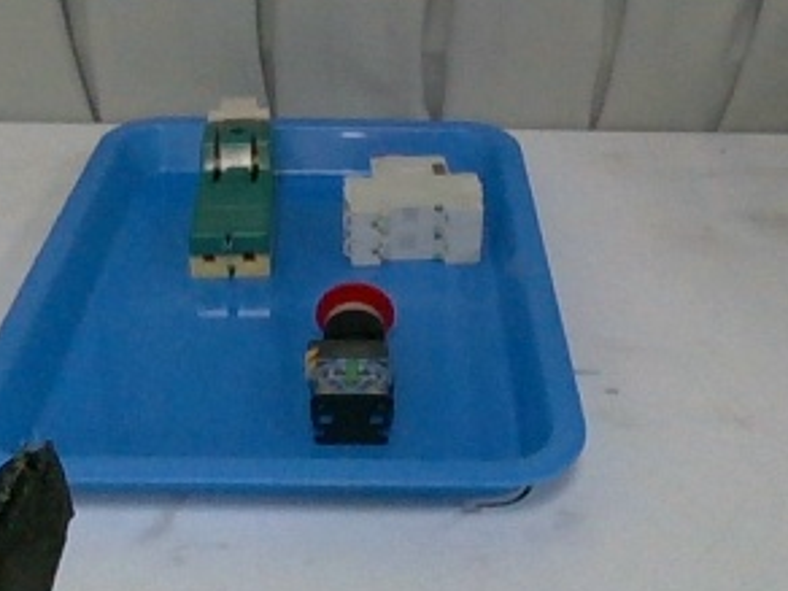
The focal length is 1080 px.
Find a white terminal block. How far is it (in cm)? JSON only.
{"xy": [408, 211], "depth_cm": 59.6}
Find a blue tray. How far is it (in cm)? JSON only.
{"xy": [157, 373], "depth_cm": 53.0}
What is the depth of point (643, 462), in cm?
48.1
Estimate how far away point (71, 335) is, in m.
0.549
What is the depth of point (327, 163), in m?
0.699
